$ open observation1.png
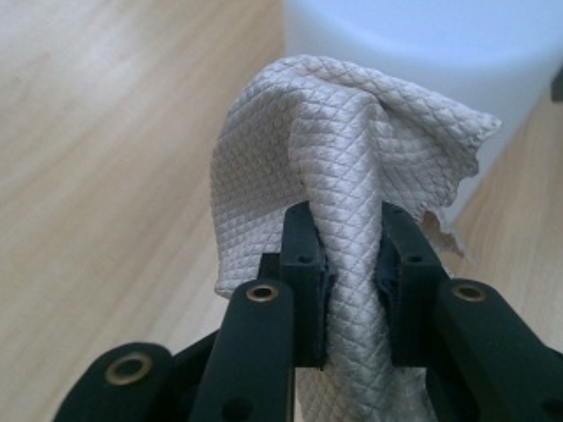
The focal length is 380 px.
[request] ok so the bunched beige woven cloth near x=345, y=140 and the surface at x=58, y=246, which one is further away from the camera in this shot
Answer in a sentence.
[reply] The surface at x=58, y=246 is further.
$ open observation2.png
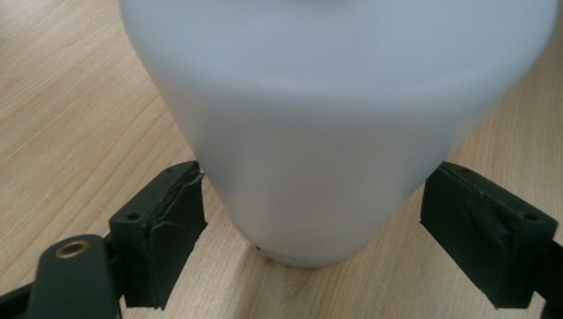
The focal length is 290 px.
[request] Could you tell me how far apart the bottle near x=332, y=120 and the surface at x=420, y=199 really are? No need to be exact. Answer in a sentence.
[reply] It's about 14cm.
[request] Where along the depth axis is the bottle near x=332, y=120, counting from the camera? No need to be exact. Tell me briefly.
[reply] Estimated at 4cm.
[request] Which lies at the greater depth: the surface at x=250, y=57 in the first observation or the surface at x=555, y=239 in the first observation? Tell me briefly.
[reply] Probably the surface at x=250, y=57 in the first observation.
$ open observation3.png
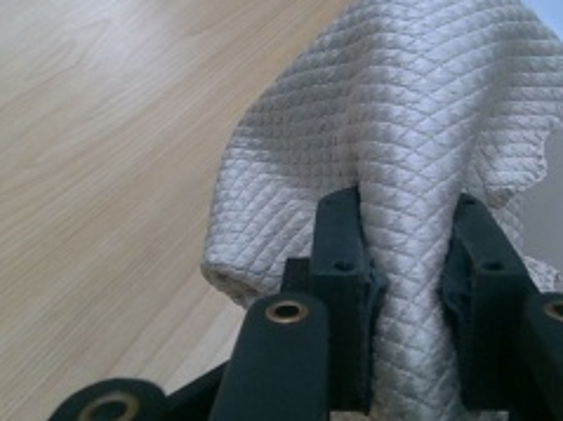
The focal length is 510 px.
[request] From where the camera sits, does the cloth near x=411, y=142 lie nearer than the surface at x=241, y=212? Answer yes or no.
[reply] Yes.
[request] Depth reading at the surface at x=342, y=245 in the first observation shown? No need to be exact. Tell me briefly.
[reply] Around 8cm.
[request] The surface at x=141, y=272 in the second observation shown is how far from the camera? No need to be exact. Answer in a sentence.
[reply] The depth is 7cm.
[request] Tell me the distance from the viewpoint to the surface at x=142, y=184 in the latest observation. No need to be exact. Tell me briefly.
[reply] 25cm from the camera.
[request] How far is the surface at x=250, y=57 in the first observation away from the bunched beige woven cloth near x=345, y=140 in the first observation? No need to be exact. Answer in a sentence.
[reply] It comes to 19cm.
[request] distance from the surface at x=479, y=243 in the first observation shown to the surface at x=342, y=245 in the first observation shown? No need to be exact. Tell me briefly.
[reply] Estimated: 14cm.
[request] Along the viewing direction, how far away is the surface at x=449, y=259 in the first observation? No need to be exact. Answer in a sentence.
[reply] Its depth is about 18cm.
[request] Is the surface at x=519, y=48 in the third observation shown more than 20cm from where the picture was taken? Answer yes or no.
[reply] No.
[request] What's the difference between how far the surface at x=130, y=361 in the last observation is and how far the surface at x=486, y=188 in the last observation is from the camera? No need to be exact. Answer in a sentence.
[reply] The gap is 11cm.
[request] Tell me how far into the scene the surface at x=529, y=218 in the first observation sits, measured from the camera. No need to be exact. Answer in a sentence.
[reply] The camera is 19cm from the surface at x=529, y=218 in the first observation.
